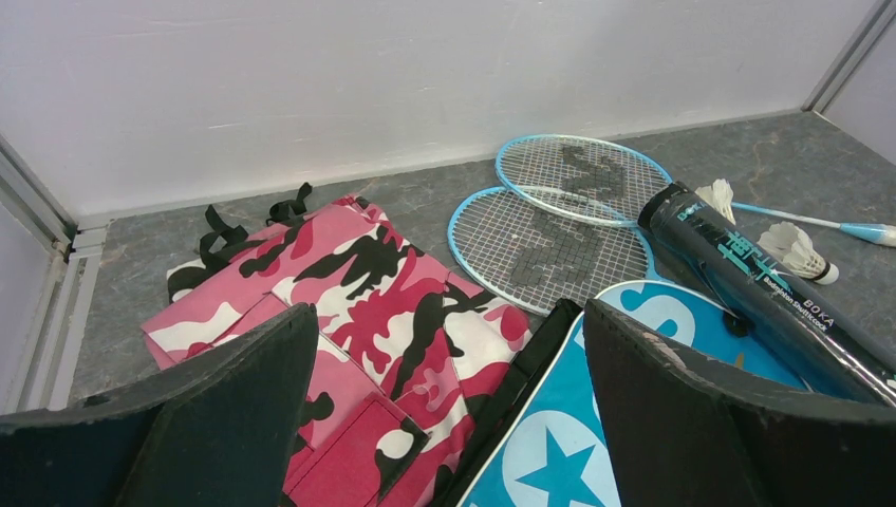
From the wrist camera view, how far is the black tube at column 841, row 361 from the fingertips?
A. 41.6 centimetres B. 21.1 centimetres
A
